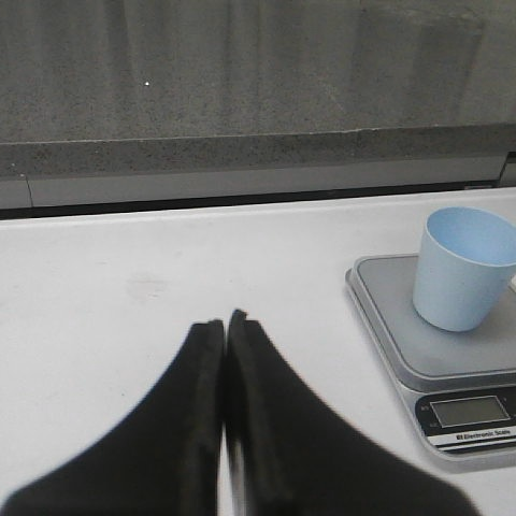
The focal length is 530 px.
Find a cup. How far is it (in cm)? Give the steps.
Pixel: (452, 258)
Edge pixels: (424, 318), (493, 212)
Span in pixels = √((493 − 424)² + (318 − 212)²) = 126 px
True span ≈ 10.1 cm
Distance from the camera = focal length × true span ÷ span in pixels = 530 × 10.1 ÷ 126 = 42.5 cm
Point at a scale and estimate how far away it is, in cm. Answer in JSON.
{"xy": [483, 391], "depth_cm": 41.0}
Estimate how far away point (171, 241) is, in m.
0.582
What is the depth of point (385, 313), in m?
0.454
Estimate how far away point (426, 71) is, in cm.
77.1
